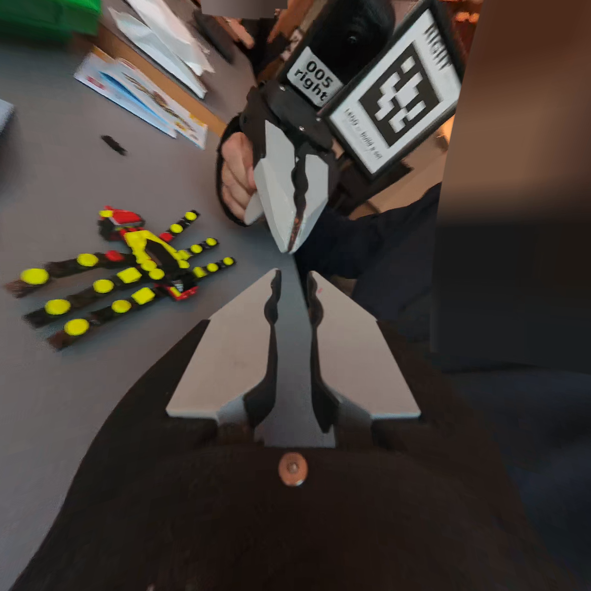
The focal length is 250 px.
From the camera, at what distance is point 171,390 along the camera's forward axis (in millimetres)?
69

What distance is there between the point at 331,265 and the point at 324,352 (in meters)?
0.363

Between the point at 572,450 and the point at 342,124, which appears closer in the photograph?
the point at 572,450

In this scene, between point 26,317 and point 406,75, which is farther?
point 406,75

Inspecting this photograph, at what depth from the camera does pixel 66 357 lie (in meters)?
0.129

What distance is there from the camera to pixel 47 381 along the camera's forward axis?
0.119 m

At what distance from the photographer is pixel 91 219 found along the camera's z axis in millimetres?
185

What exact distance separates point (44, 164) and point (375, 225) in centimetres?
39.4

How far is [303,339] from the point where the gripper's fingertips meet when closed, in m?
0.133

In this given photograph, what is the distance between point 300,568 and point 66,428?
0.434 feet

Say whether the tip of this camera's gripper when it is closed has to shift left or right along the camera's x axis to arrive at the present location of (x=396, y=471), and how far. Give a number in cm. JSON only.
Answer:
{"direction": "right", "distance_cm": 2.0}

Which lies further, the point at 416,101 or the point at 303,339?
the point at 416,101

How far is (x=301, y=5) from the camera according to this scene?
256.6cm

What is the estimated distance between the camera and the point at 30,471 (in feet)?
0.331

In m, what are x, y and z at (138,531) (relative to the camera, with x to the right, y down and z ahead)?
(-0.027, 0.040, 0.042)

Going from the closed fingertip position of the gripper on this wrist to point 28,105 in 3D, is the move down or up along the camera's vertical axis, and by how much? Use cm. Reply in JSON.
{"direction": "up", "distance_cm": 14.3}

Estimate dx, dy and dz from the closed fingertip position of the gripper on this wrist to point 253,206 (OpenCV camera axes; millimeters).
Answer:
(-34, -57, 49)

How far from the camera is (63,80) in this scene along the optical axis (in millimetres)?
256

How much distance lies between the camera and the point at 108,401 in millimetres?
130

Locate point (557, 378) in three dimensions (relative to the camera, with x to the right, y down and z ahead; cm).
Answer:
(22.1, 7.0, 20.9)

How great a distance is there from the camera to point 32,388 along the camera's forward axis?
115mm

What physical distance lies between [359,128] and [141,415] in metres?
0.789

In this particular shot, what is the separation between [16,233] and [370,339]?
0.207 m

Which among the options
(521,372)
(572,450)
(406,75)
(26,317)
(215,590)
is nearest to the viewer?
(215,590)

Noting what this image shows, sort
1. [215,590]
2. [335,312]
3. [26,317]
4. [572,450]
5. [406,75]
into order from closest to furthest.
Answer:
[215,590]
[335,312]
[26,317]
[572,450]
[406,75]

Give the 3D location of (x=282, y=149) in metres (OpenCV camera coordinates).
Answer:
(-0.009, -0.106, 0.180)

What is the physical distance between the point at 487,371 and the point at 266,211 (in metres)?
0.253
